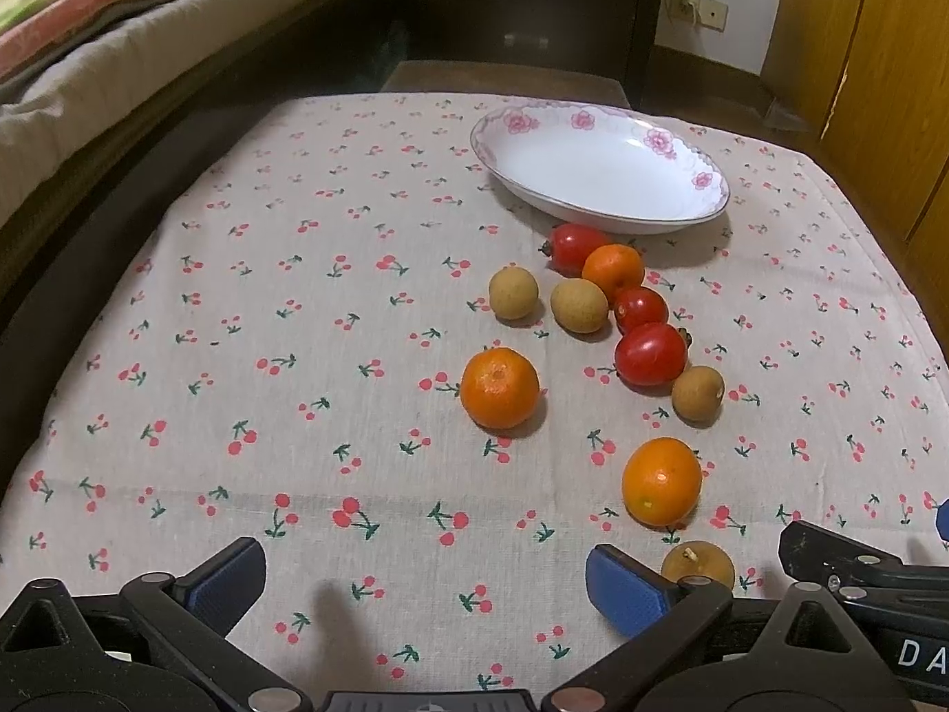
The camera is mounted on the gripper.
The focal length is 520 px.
Prompt: Tell me if the orange at (501,392) would slide into a 20 millimetres opening without touching the sides. Yes or no?
Response: no

Prompt: If I'm looking through this camera, how far away is the cherry-print cloth?
Response: around 239 millimetres

Prompt: Please report the distance between the lens and the tan fruit at (696,556).
Response: around 170 millimetres

Prompt: Camera-to-white flowered plate range?
Response: around 340 millimetres

Prompt: How much distance separates the camera from the orange at (501,392)?
Response: around 207 millimetres

